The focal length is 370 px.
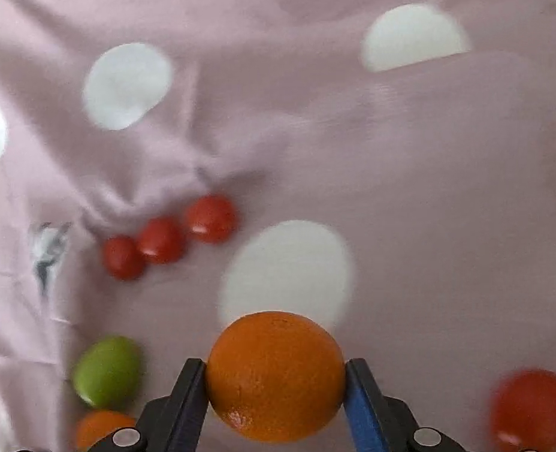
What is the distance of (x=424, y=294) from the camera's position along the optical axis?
0.459 ft

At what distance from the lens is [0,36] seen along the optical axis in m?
0.218

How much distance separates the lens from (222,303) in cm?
18.5

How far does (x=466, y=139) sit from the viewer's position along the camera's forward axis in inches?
6.12

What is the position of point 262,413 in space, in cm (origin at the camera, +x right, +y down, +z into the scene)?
(-0.4, 5.1, 9.2)

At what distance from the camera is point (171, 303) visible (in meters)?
0.200

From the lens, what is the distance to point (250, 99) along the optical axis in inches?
8.08

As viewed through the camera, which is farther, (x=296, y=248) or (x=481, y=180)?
(x=296, y=248)

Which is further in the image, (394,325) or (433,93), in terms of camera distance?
(433,93)

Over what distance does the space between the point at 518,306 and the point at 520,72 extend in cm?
10.8

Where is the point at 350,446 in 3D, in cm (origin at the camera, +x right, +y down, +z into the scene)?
(2.8, 8.3, 12.1)

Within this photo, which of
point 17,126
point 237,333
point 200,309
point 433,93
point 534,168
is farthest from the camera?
point 17,126

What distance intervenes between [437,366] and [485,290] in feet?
0.116

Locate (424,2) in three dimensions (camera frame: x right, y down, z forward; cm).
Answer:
(9.1, -14.5, 19.0)

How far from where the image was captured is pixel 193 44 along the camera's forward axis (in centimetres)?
23.1

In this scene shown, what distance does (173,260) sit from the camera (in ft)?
0.692

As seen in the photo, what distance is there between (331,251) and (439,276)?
0.052m

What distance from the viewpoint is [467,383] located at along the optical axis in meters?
0.113

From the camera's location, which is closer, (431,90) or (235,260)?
(431,90)

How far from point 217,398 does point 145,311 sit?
0.406 feet

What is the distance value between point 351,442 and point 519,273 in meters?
0.093

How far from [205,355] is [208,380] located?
0.074m

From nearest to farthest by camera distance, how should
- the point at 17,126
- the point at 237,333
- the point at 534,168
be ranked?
the point at 237,333 < the point at 534,168 < the point at 17,126
